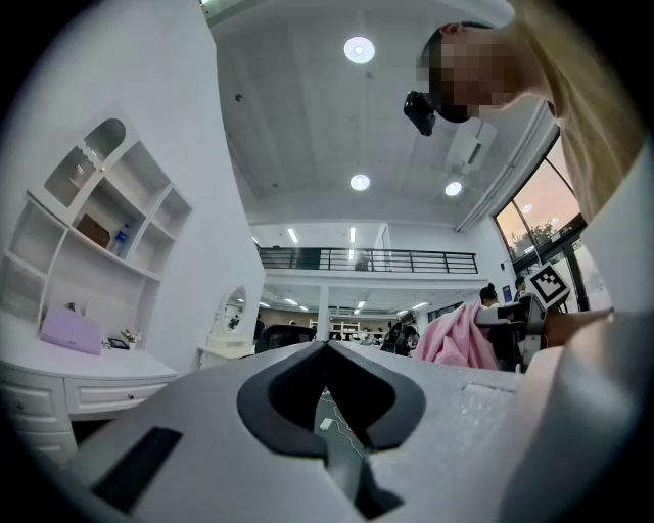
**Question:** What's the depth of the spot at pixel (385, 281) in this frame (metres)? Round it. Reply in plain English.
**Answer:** The camera is 4.6 m from the spot at pixel (385, 281).

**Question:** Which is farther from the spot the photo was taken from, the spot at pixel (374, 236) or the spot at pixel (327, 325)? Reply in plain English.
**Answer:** Probably the spot at pixel (374, 236).

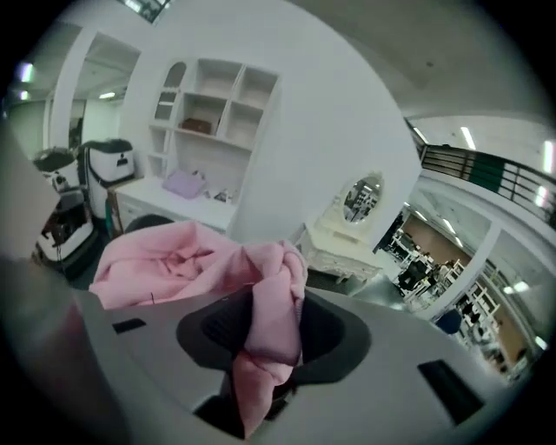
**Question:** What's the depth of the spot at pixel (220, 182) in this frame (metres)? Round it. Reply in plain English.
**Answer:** The camera is 1.2 m from the spot at pixel (220, 182).

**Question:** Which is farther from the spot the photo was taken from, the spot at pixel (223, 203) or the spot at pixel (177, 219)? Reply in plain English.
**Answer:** Probably the spot at pixel (223, 203).

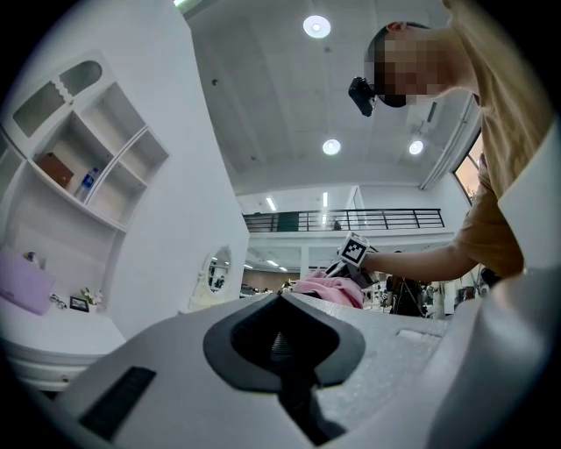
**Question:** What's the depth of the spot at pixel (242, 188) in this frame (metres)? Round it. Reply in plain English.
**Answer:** The camera is 6.2 m from the spot at pixel (242, 188).

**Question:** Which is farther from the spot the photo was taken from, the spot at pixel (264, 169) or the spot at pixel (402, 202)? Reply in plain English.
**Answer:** Probably the spot at pixel (264, 169).

